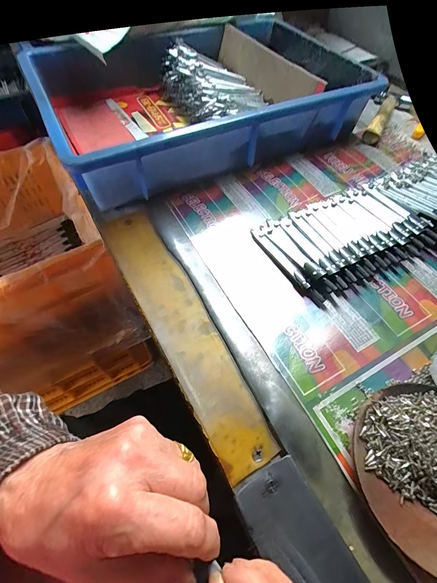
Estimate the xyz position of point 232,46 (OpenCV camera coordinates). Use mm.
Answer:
(22, -379, 440)

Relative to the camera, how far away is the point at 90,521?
0.12 m

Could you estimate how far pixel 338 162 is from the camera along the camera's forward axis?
1.336 ft

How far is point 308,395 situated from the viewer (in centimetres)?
23.3

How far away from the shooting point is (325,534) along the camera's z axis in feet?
0.59

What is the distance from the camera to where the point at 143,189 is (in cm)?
33.3

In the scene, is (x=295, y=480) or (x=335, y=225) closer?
(x=295, y=480)

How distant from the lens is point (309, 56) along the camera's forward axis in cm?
45.1

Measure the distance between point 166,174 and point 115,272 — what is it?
0.25 metres

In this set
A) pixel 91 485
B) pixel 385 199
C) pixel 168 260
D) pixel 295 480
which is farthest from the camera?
pixel 385 199

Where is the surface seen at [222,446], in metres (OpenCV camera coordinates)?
(0.003, 0.116, 0.214)

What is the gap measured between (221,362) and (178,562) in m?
0.13

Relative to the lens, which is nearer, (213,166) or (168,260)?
(168,260)

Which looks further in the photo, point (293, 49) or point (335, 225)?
point (293, 49)

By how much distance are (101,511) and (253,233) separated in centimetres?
27.4

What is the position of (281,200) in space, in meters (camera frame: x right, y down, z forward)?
(0.080, -0.116, 0.361)

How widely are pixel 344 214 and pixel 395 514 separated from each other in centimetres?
28.2

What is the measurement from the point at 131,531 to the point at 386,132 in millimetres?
571

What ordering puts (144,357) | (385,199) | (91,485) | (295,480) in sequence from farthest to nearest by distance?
(144,357)
(385,199)
(295,480)
(91,485)

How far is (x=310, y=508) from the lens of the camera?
0.614 ft

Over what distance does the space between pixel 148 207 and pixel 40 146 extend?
40.0cm

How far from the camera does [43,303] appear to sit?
0.49m

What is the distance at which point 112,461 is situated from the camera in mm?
139
